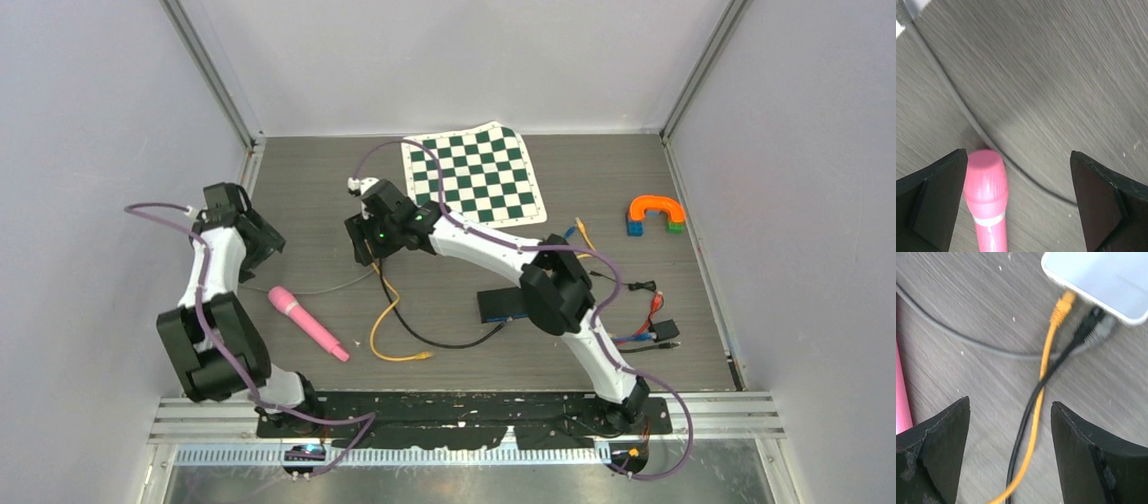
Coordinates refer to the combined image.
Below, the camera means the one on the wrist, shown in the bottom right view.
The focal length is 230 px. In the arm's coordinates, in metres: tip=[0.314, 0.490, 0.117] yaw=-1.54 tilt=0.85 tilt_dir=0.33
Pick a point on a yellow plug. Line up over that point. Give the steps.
Yellow plug: pixel (1062, 307)
Going straight down, the gripper lands at: (1038, 388)
Error right in the image ≈ 0.024 m
Error up in the image ≈ 0.077 m
Image right, in the arm's axes = (cos(yaw), sin(yaw)) = (cos(-1.54), sin(-1.54)) = (0.031, -1.000)
Image up, in the arm's axes = (-sin(yaw), cos(yaw)) = (1.000, 0.031)
Move = error right × image right + error up × image up = 0.024 × (0.031, -1.000) + 0.077 × (1.000, 0.031) = (0.078, -0.022) m
Target = tip + move = (0.314, 0.490) + (0.078, -0.022) = (0.392, 0.468) m
Distance to move = √(0.078² + (-0.022)²) = 0.081 m
Lined up to begin with (within 0.02 m)? 0.081 ≥ 0.02, so no
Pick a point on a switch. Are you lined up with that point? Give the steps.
Switch: pixel (1117, 278)
Going straight down, the gripper lands at: (1038, 388)
Error right in the image ≈ 0.070 m
Error up in the image ≈ 0.097 m
Image right, in the arm's axes = (cos(yaw), sin(yaw)) = (cos(-1.54), sin(-1.54)) = (0.031, -1.000)
Image up, in the arm's axes = (-sin(yaw), cos(yaw)) = (1.000, 0.031)
Move = error right × image right + error up × image up = 0.070 × (0.031, -1.000) + 0.097 × (1.000, 0.031) = (0.099, -0.067) m
Target = tip + move = (0.314, 0.490) + (0.099, -0.067) = (0.413, 0.423) m
Distance to move = √(0.099² + (-0.067)²) = 0.120 m
Lined up (within 0.02 m)? 0.120 ≥ 0.02, so no
